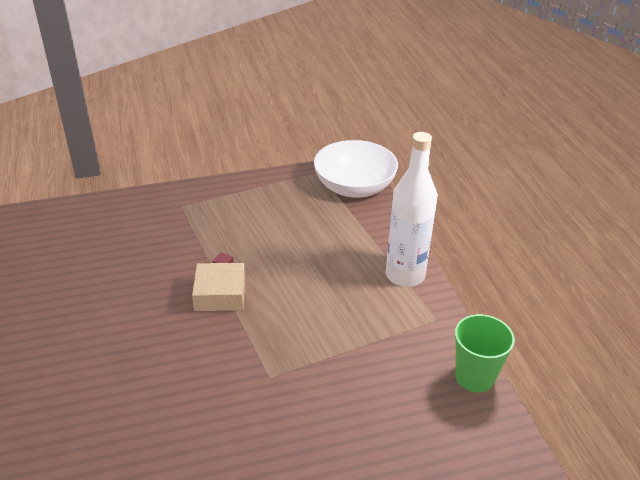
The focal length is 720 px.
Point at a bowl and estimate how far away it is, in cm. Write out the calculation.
Pixel: (355, 167)
Edge pixels: (315, 169), (396, 169)
Apparent span = 396 - 315 = 81 px
True span ~ 17.7 cm
Distance from the camera = focal length * true span / apparent span = 720 * 17.7 / 81 = 157.3 cm
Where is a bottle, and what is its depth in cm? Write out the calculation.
Pixel: (412, 218)
Edge pixels: (392, 207), (434, 211)
Apparent span = sqrt((434 - 392)**2 + (211 - 207)**2) = 42 px
True span ~ 7.4 cm
Distance from the camera = focal length * true span / apparent span = 720 * 7.4 / 42 = 126.9 cm
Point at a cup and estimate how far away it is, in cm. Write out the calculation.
Pixel: (481, 342)
Edge pixels: (485, 315), (485, 391)
Apparent span = 391 - 315 = 76 px
True span ~ 12.0 cm
Distance from the camera = focal length * true span / apparent span = 720 * 12.0 / 76 = 113.7 cm
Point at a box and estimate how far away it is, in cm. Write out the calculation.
Pixel: (219, 287)
Edge pixels: (193, 286), (244, 286)
Apparent span = 244 - 193 = 51 px
True span ~ 9.0 cm
Distance from the camera = focal length * true span / apparent span = 720 * 9.0 / 51 = 127.1 cm
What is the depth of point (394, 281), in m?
1.349
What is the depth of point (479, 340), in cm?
117.9
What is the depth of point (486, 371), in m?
1.114
